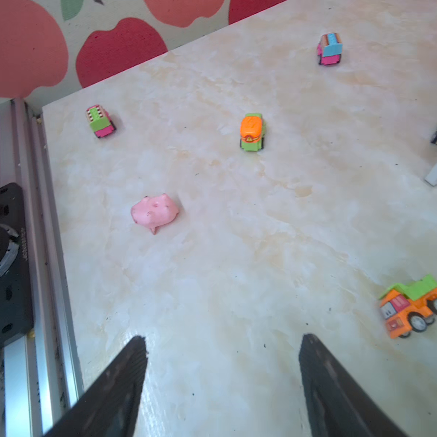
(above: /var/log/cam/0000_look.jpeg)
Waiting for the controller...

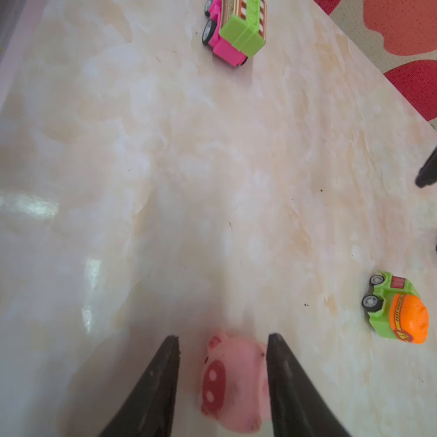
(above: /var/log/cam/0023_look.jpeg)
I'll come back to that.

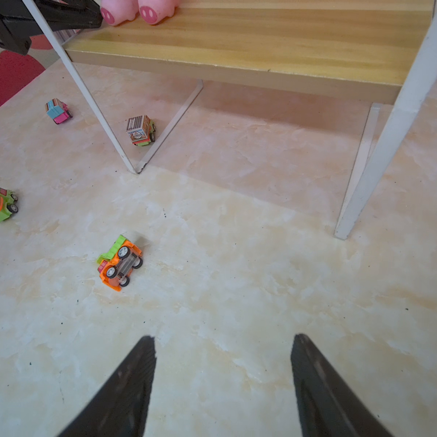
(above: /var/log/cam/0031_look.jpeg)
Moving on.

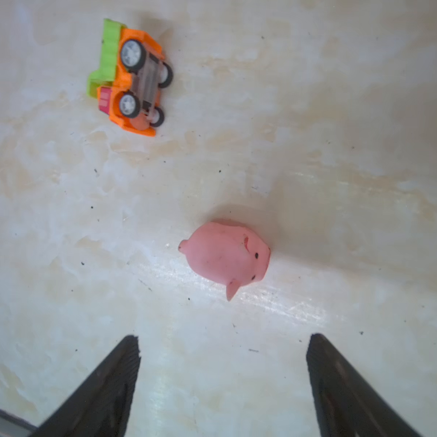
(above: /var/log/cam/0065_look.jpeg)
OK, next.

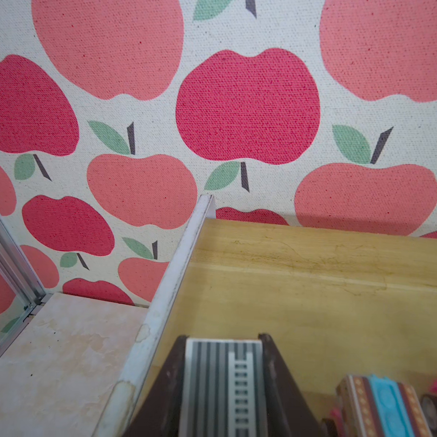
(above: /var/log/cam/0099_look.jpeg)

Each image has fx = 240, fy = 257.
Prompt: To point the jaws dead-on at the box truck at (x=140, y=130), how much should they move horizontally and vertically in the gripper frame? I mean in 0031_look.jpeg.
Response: 4.6 in left, 0.9 in up.

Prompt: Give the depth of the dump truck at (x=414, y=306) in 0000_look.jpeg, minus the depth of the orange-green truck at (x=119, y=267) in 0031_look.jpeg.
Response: -2.9 in.

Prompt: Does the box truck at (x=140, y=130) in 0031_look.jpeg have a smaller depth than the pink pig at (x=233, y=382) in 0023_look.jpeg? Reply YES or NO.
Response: NO.

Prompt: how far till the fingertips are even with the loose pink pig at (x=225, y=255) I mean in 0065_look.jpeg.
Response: 1.7 in.

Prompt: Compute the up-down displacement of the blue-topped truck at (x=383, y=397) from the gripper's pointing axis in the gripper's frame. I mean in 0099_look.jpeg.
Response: 0.4 in down.

